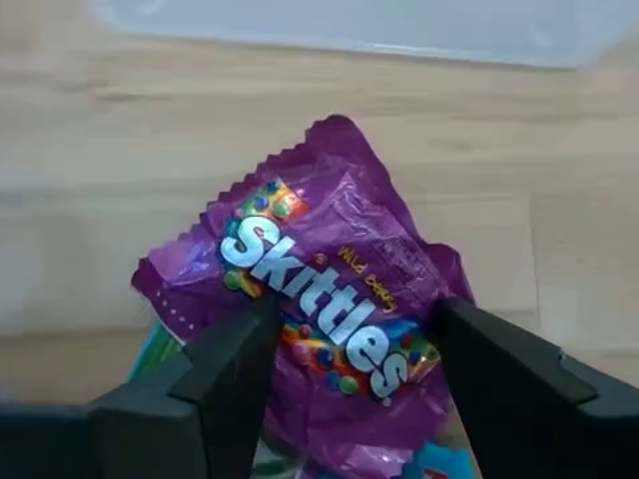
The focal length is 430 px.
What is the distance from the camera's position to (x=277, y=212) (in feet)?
0.35

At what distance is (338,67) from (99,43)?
7.1 centimetres

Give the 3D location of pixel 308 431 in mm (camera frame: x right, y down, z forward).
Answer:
(-3, 46, 103)

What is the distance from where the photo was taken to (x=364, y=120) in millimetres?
125

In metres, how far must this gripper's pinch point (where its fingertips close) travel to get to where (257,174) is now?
0.05

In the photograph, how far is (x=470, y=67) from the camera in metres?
0.13

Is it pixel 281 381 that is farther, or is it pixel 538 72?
pixel 538 72

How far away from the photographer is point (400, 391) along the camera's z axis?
10.4 cm

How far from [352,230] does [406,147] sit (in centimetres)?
3.6

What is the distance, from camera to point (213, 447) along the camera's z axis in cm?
6.3

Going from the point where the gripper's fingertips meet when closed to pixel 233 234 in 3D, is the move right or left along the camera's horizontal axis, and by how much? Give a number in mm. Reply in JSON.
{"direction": "left", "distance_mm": 32}

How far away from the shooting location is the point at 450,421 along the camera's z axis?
0.12 m

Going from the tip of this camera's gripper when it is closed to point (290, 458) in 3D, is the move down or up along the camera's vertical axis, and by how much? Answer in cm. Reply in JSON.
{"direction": "down", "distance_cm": 3.6}

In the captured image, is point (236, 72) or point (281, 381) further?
point (236, 72)

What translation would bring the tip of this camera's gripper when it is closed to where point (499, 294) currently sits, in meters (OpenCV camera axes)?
(0.039, -0.004, 0.011)

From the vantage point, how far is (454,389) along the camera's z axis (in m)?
0.10

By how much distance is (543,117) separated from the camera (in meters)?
0.13

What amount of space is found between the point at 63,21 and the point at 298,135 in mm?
78

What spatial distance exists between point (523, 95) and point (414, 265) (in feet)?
0.21

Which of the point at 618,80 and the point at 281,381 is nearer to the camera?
the point at 281,381

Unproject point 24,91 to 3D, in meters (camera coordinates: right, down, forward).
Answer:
(-0.085, -0.043, 0.125)

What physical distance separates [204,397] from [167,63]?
0.10m

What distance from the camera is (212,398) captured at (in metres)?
0.06

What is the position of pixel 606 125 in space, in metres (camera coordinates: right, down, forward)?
(0.085, -0.034, 0.126)
